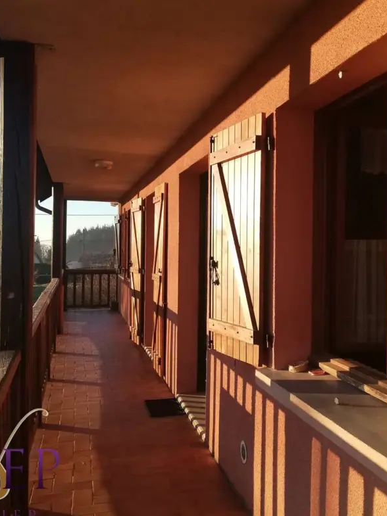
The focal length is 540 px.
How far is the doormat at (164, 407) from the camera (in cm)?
485.9
